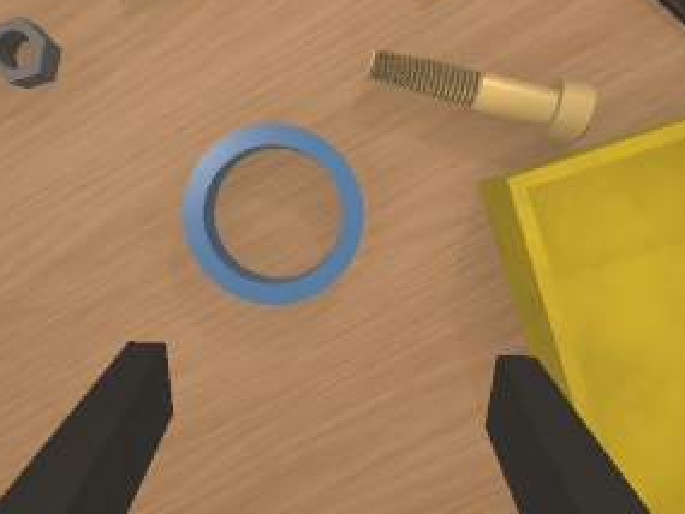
The nut at x=8, y=46: less than 500 mm from camera? Yes
What's the 3D distance the surface at x=87, y=90 to the nut at x=8, y=46? 48 mm
Can you estimate how far the bolt at x=493, y=94 is from the surface at x=335, y=500? 255 mm
Which one is less deep in the scene, the bolt at x=493, y=94 or the surface at x=265, y=433? The bolt at x=493, y=94
What distance is the surface at x=498, y=258 from the camera at? 296 mm
